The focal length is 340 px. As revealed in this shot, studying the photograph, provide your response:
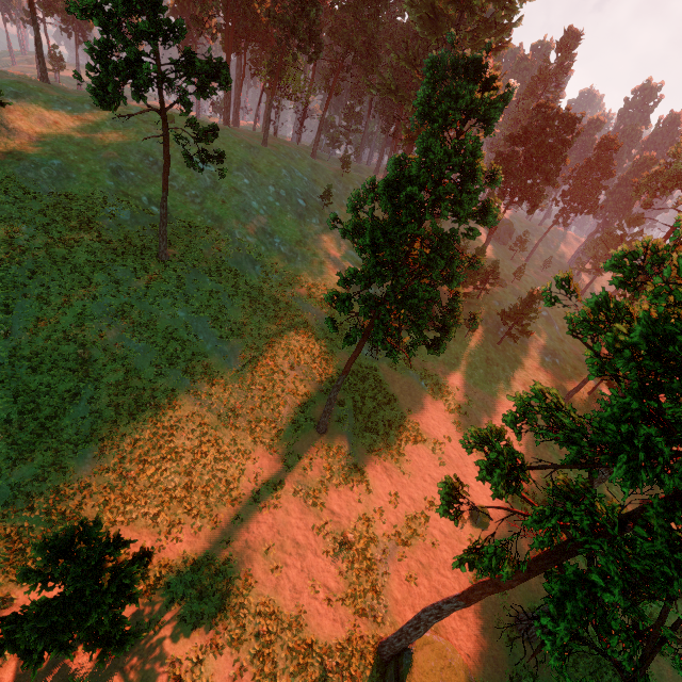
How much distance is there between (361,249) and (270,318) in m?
18.5

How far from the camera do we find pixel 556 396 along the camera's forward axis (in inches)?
226

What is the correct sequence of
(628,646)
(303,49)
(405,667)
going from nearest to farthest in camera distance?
(628,646), (405,667), (303,49)

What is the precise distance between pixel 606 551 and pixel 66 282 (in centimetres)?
3271

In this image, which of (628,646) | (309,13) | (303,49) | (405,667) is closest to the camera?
(628,646)

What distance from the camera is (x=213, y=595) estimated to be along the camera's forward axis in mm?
18000

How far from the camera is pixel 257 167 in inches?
1793

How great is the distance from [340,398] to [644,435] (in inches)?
992

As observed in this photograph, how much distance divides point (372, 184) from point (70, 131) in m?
37.1

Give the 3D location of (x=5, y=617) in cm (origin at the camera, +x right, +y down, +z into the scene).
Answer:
(-1177, 971, 1198)

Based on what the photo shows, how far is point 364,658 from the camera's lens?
59.3ft

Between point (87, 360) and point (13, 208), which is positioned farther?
point (13, 208)

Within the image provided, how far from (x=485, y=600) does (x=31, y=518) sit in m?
26.9

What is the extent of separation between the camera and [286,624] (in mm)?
18000

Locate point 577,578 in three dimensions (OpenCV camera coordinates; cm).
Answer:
(542, 544, 782)

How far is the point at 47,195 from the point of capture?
1136 inches

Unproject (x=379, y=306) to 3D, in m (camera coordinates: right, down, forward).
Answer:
(2.03, -1.81, 17.78)

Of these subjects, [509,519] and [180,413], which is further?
[509,519]

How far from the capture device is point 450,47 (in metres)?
49.2

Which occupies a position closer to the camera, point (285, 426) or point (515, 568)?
point (515, 568)

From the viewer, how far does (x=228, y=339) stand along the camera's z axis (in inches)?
1147

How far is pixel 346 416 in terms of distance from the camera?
1142 inches

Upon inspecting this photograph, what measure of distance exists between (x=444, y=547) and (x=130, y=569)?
65.4 feet
